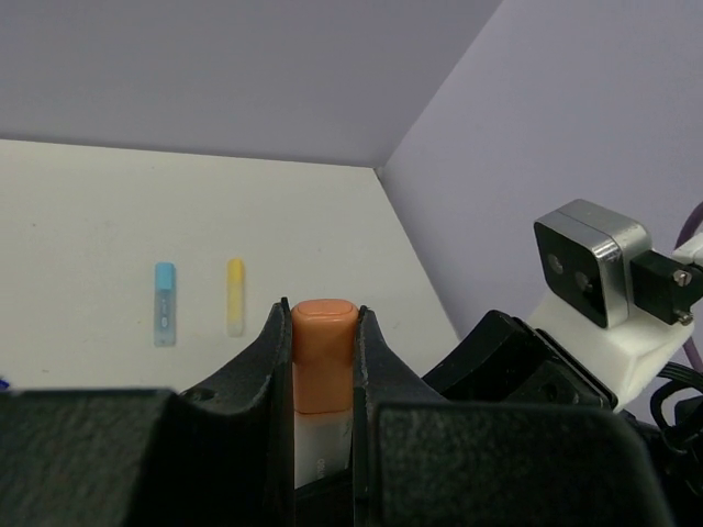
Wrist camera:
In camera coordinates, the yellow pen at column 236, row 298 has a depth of 0.600 metres.
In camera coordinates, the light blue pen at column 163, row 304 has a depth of 0.544 metres.
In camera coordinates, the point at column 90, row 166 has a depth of 0.617 metres.
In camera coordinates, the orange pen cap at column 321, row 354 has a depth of 0.138 metres.
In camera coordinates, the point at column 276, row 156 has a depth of 0.808 metres.
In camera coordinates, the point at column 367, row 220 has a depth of 0.832 metres.
